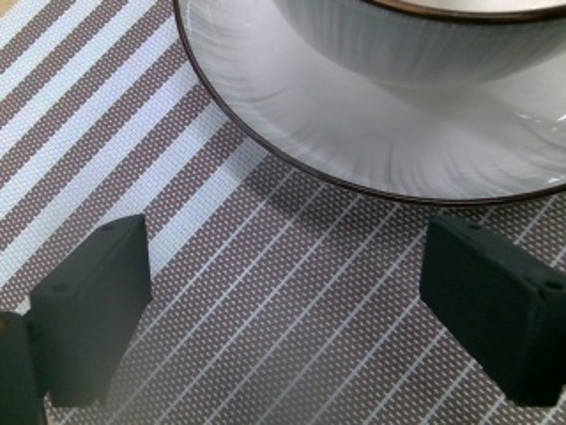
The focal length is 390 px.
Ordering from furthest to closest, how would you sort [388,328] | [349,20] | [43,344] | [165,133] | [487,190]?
[165,133] > [388,328] > [487,190] > [349,20] > [43,344]

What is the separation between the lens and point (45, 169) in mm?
158

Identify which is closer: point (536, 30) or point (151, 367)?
point (536, 30)

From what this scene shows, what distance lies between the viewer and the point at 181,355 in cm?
13.8

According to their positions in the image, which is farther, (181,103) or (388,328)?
(181,103)

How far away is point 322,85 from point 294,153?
42 mm

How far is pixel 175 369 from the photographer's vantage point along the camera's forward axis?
0.451 feet

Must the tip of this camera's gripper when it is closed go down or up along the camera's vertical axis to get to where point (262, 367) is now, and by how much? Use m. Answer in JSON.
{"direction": "down", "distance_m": 0.048}

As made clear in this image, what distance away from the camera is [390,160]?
5.31 inches

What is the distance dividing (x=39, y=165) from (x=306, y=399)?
144mm

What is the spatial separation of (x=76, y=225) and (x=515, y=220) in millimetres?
167

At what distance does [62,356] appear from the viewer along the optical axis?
0.062m

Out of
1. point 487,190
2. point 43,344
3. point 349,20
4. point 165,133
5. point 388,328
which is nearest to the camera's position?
point 43,344

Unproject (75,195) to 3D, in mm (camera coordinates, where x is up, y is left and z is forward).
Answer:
(7, 88, 155)

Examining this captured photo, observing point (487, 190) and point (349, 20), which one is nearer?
point (349, 20)

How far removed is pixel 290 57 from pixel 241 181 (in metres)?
0.053

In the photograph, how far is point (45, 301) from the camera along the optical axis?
0.196 feet

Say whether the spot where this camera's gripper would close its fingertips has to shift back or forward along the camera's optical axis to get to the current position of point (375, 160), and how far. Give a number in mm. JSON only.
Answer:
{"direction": "forward", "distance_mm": 22}

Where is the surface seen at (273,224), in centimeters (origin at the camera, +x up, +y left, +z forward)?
(-0.4, 0.4, 14.7)

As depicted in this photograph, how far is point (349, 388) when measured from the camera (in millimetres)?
133

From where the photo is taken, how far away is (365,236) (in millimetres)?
144

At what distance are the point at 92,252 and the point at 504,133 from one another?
0.136 m

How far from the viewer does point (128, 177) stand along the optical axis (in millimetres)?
155

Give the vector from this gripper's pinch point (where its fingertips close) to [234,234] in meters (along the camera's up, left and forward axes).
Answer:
(-0.002, 0.019, 0.034)

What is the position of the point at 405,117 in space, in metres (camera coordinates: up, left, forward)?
(0.035, -0.044, 0.144)

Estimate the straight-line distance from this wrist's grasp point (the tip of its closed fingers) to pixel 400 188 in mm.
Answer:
38

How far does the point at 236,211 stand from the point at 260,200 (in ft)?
0.034
